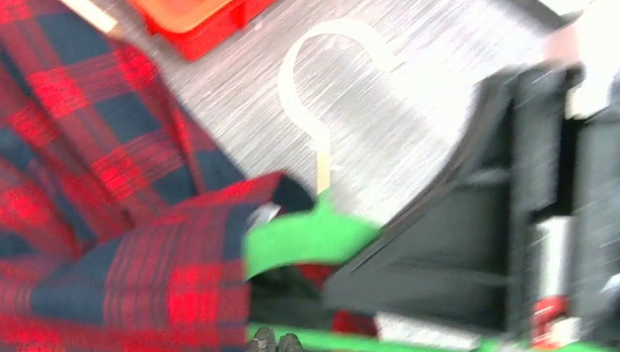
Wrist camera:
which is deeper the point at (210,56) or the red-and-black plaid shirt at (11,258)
the point at (210,56)
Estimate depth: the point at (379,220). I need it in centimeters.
Maybe 36.7 cm.
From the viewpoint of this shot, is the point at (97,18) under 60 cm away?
Yes
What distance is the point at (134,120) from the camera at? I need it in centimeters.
It's 32.1 cm away.
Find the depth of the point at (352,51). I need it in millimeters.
The point at (352,51) sits about 380 mm away.
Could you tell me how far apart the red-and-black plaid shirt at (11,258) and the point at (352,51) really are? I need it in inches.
Looks like 12.4 in.
